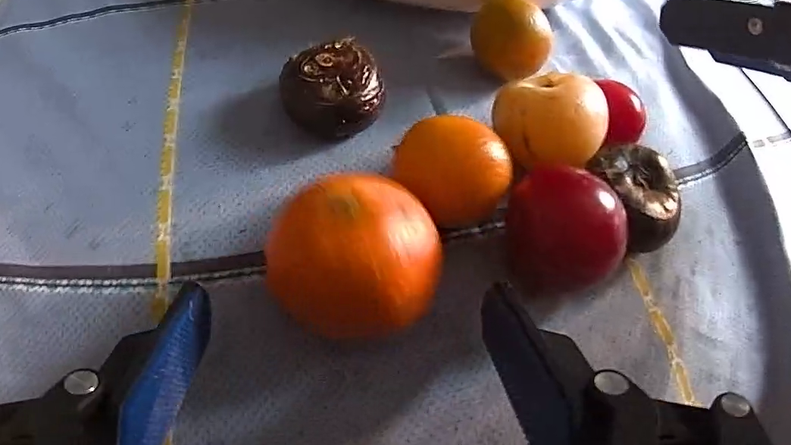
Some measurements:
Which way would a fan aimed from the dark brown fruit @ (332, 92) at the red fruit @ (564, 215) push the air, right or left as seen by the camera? right
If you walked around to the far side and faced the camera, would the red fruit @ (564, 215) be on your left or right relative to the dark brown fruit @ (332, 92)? left
